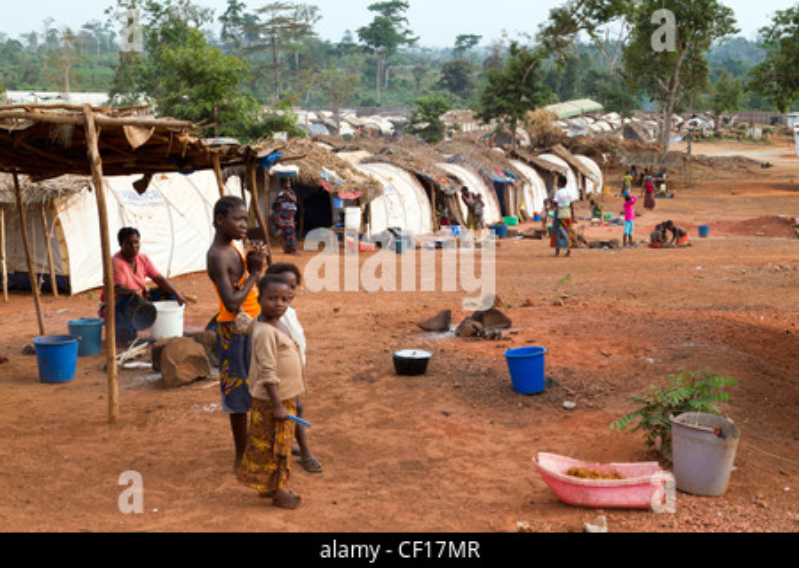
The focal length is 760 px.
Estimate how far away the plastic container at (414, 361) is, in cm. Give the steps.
Edge pixels: (392, 358), (431, 358)
Real span: about 34.4 cm
Apparent span = 431 - 392 = 39 px
Distance from the camera = focal length * real span / apparent span = 760 * 34.4 / 39 = 670.4 cm
